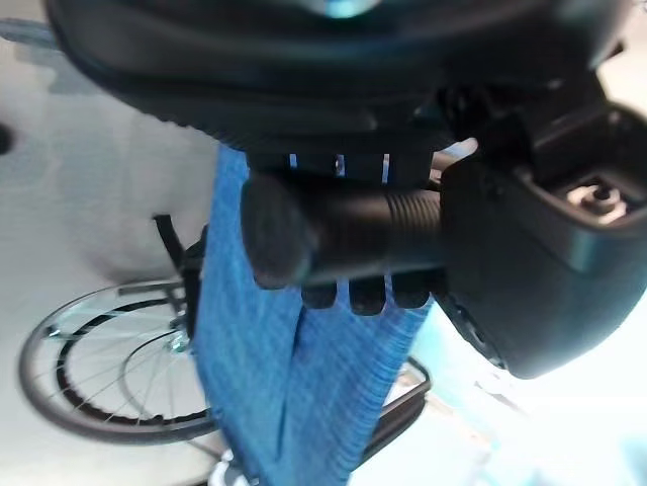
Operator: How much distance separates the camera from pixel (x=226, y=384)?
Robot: Its depth is about 35.0 centimetres.
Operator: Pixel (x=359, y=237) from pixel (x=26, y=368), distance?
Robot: About 69.9 centimetres, straight-line.
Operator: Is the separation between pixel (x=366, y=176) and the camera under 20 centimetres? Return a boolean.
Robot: True
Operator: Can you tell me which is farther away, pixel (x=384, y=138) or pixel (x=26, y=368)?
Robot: It's pixel (x=26, y=368).
